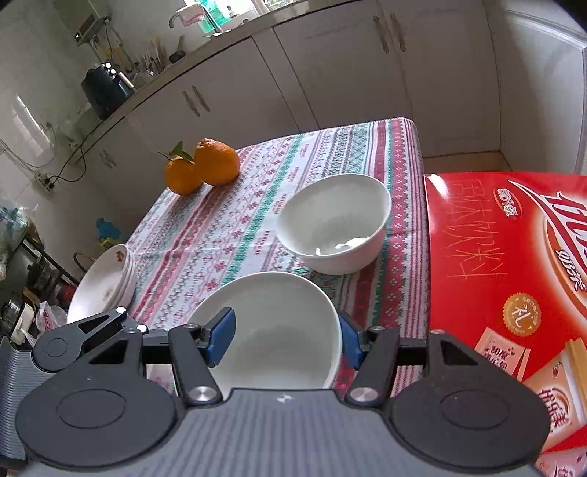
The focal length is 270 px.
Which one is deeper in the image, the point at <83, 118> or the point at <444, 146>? The point at <83, 118>.
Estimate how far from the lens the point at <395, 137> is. 369 mm.
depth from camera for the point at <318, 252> 284 mm.
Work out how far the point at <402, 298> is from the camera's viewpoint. 212 mm.
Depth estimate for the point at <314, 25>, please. 678 mm.
